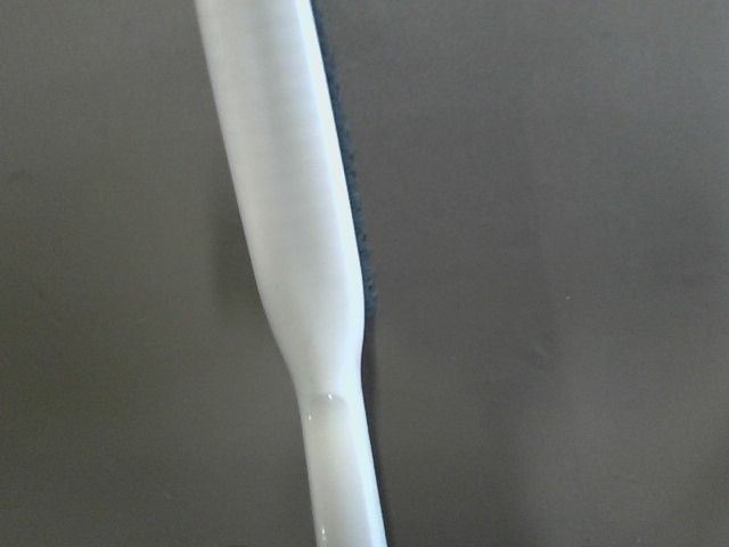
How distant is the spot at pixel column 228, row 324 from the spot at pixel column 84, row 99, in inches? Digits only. 4.9
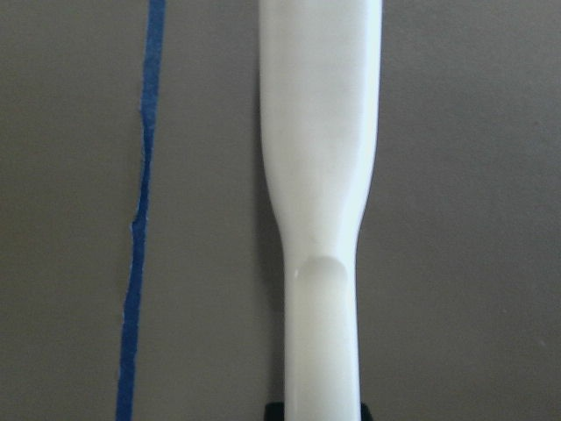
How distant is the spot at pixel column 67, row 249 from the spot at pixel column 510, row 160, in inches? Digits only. 9.9
